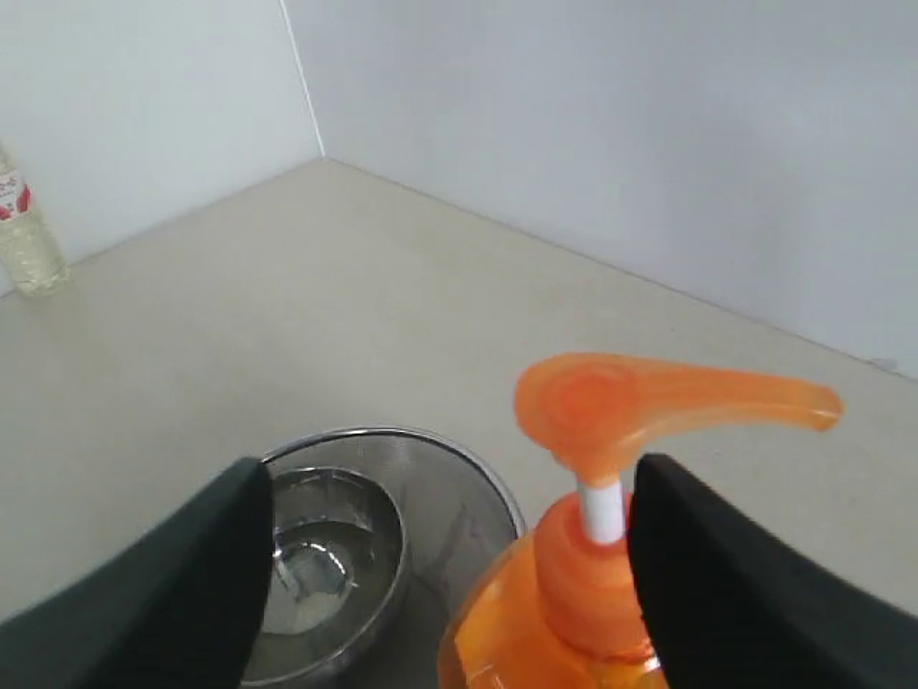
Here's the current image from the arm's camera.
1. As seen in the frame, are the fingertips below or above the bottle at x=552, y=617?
Above.
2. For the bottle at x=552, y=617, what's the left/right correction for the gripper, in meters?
0.025 m to the right.
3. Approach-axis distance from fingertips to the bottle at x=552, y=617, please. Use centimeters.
4.0 cm.
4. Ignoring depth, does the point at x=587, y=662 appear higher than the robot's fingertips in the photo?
No.
